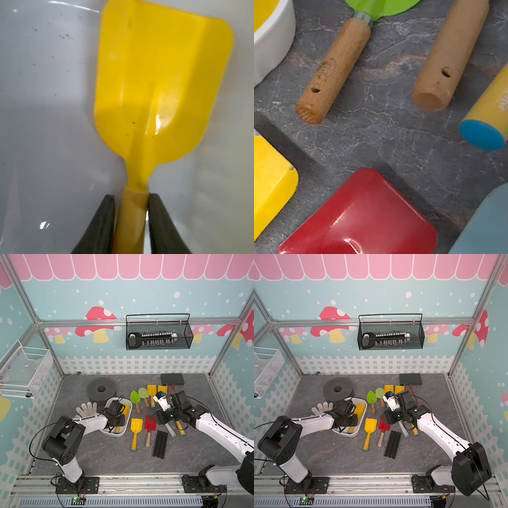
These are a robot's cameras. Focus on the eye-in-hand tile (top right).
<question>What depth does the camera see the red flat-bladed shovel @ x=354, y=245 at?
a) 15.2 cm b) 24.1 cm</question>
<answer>b)</answer>
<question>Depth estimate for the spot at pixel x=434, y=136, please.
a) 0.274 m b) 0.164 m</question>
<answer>a)</answer>
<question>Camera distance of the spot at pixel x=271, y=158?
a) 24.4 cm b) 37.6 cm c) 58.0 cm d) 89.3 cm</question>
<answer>a)</answer>
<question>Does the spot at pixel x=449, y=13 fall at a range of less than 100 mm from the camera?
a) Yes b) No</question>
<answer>b)</answer>
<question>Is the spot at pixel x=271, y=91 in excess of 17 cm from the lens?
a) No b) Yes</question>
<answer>b)</answer>
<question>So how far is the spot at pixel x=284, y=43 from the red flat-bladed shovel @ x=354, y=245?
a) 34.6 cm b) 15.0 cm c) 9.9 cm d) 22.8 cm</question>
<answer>b)</answer>
